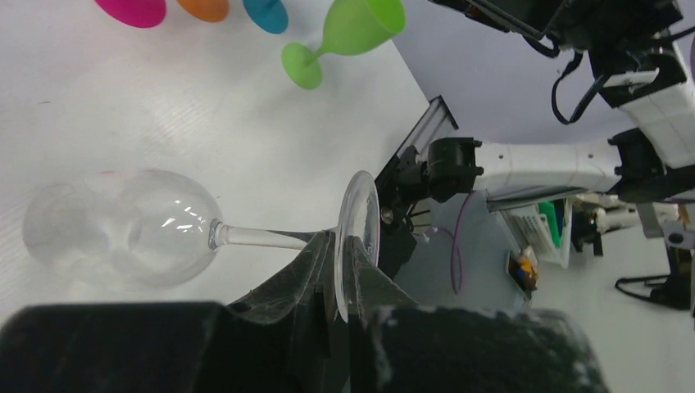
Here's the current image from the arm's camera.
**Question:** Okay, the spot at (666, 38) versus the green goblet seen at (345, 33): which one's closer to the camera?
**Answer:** The spot at (666, 38)

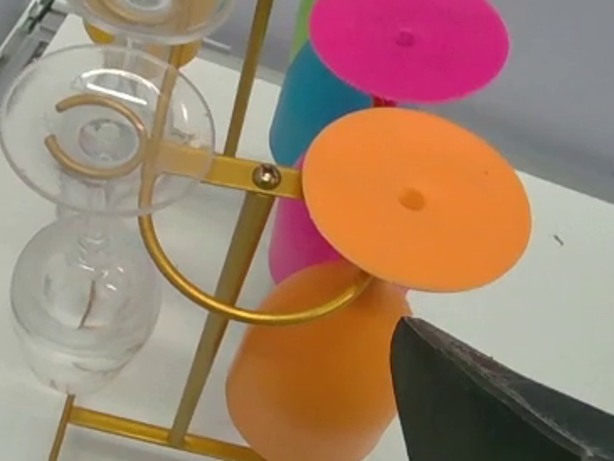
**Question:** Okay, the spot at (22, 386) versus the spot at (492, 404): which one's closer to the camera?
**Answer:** The spot at (492, 404)

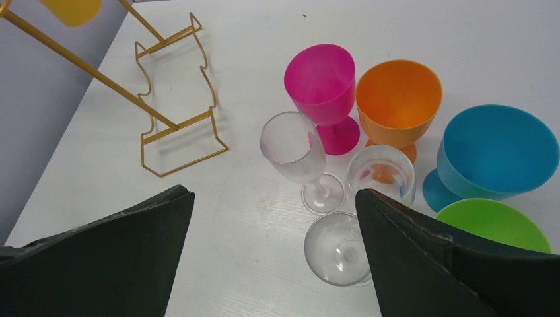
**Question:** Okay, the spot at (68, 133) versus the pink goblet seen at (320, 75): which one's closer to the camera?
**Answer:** The pink goblet seen at (320, 75)

